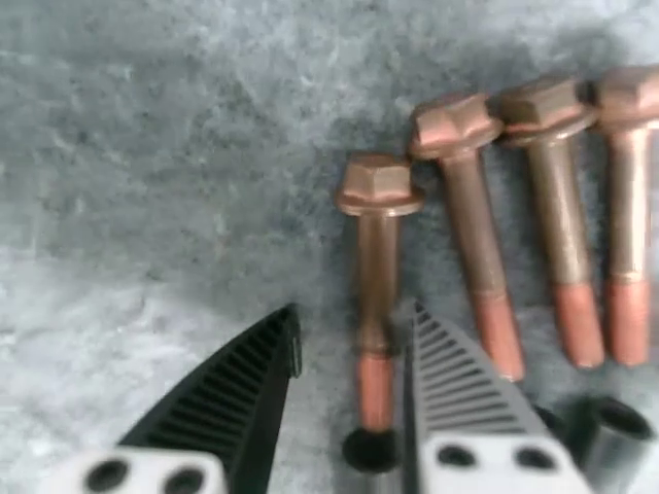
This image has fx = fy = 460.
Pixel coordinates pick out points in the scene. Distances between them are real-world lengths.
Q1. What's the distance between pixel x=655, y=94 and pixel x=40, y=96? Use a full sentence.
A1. Going straight from pixel x=655, y=94 to pixel x=40, y=96 covers 0.13 m.

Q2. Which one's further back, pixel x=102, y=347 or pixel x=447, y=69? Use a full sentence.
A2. When pixel x=102, y=347 and pixel x=447, y=69 are compared by camera distance, the farther is pixel x=102, y=347.

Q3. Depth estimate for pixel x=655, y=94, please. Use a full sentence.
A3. The distance between the lens and pixel x=655, y=94 is 0.09 m.

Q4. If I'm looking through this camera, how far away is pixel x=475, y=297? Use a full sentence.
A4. From the viewpoint of this photo, pixel x=475, y=297 is 0.11 m away.

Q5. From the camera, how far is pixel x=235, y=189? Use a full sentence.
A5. Pixel x=235, y=189 has a depth from the camera of 0.11 m.

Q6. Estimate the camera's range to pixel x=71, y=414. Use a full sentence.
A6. Pixel x=71, y=414 has a depth from the camera of 0.13 m.

